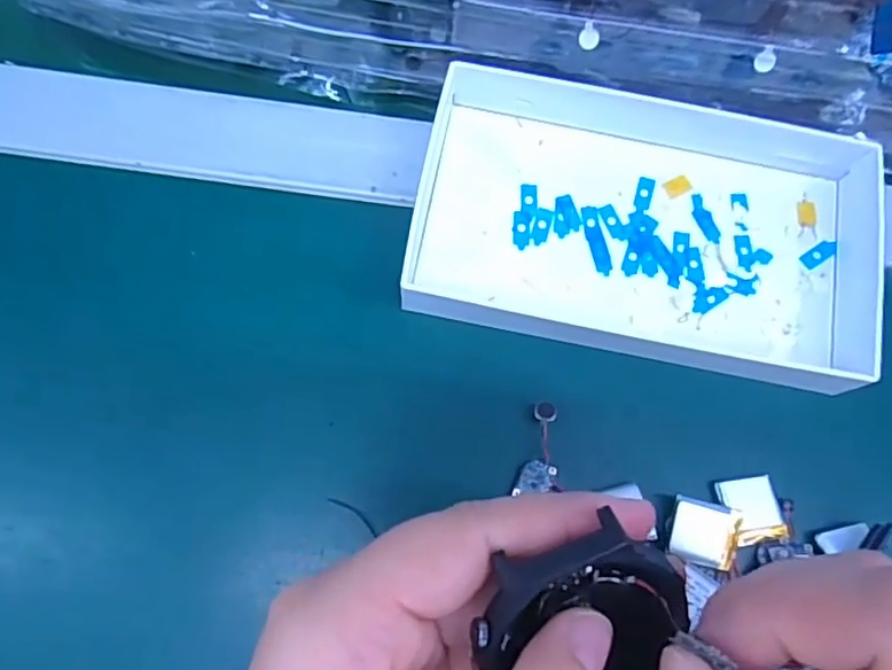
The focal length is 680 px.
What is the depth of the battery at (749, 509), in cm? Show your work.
Edges: (737, 478), (760, 542)
Real span ~ 2.5 cm
Span in the image = sqrt((760 - 737)**2 + (542 - 478)**2) = 68 px
Distance = focal length * real span / span in the image = 680 * 2.5 / 68 = 25.0 cm
